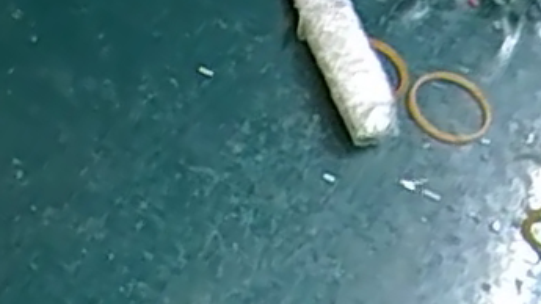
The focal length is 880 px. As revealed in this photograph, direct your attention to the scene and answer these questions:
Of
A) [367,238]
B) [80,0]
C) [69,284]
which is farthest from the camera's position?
[80,0]

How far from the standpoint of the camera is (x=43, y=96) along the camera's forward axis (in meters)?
0.295

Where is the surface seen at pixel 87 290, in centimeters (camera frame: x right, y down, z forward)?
(-5.5, 4.2, 26.3)

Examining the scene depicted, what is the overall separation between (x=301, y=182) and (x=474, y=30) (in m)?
0.095

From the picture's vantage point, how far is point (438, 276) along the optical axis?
0.287 metres

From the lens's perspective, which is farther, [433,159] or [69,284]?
[433,159]

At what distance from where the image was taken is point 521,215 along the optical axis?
0.990 ft

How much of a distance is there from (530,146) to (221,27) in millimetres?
113

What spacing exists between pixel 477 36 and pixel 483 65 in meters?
0.013

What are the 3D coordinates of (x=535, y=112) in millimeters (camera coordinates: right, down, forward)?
(89, -14, 319)

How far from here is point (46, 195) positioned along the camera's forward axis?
27.5 centimetres

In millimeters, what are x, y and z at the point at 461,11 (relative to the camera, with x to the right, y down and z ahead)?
(71, -53, 342)

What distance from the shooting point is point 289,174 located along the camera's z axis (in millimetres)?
296

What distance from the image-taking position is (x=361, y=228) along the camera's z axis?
0.291m

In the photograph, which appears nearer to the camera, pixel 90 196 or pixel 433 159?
pixel 90 196

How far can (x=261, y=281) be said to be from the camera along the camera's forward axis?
10.85 inches

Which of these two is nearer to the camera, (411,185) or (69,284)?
(69,284)

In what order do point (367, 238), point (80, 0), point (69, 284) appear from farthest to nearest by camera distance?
point (80, 0)
point (367, 238)
point (69, 284)

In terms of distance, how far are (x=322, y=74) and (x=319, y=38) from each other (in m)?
0.015

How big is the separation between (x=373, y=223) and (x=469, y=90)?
0.213ft

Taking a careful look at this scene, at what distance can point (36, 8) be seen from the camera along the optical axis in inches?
12.42

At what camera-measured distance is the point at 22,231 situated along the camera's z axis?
0.880 feet
